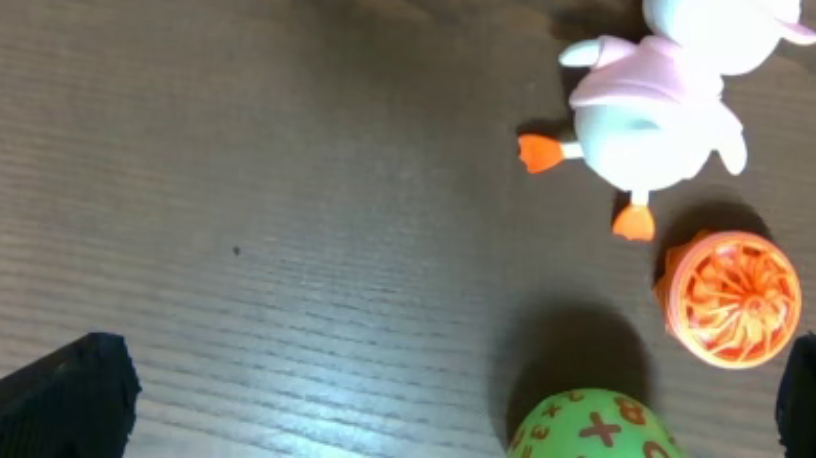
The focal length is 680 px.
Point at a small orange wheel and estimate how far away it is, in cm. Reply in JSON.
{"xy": [729, 289], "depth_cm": 25.7}
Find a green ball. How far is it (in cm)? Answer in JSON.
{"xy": [595, 452], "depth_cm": 22.0}
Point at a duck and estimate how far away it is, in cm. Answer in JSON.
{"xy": [655, 122], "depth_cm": 23.4}
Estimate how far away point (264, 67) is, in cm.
27.7
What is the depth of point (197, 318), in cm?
27.0
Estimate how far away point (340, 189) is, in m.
0.276
